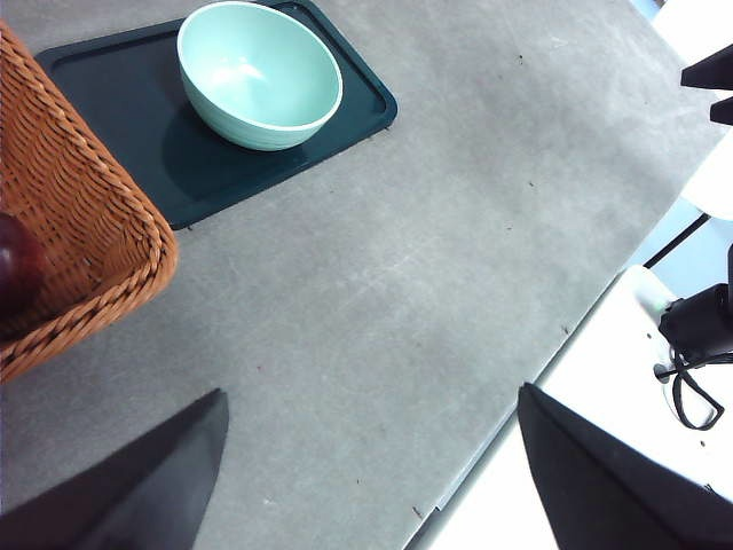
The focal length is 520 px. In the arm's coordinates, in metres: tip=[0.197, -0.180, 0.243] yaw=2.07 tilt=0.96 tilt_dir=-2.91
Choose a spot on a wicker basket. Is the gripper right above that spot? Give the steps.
Wicker basket: pixel (108, 241)
Spot straight below the gripper: (242, 519)
Offset right in the picture ≈ -0.102 m
Offset up in the picture ≈ 0.141 m
Picture right, in the arm's axes = (cos(yaw), sin(yaw)) = (cos(2.07), sin(2.07)) = (-0.479, 0.878)
Picture up, in the arm's axes = (-sin(yaw), cos(yaw)) = (-0.878, -0.479)
Move = offset right * picture right + offset up * picture up = -0.102 * (-0.479, 0.878) + 0.141 * (-0.878, -0.479) = (-0.075, -0.157) m
Target = tip + move = (0.197, -0.180) + (-0.075, -0.157) = (0.122, -0.337) m
Distance to move = sqrt((-0.075)^2 + (-0.157)^2) = 0.174 m
Lined up (within 0.02 m)? 0.174 >= 0.02, so no
